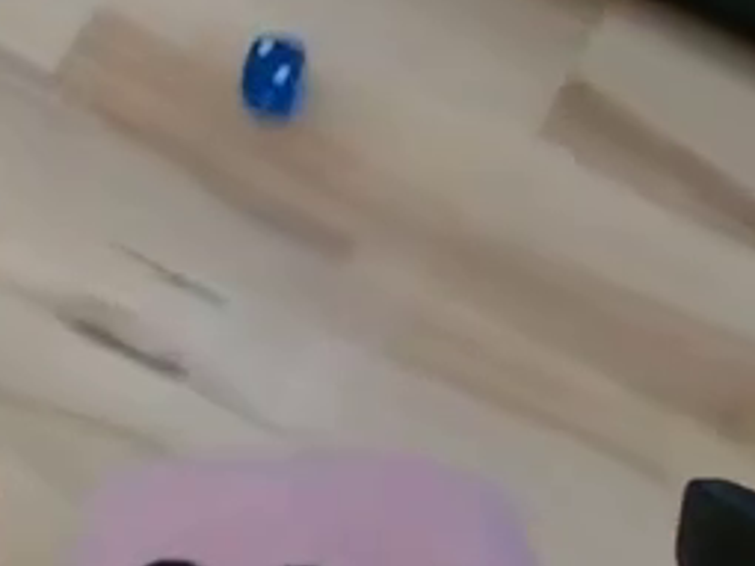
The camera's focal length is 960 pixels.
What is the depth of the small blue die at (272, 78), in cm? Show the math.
Real size ≈ 2.2 cm
Endpoints: (270, 122), (276, 34)
Size in pixels = √((276 − 270)² + (122 − 34)²) = 88 px
Depth = focal length × real size ÷ size in pixels = 960 × 2.2 ÷ 88 = 24.0 cm
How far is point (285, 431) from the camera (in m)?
0.229
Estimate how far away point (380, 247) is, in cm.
23.8
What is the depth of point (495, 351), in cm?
23.2
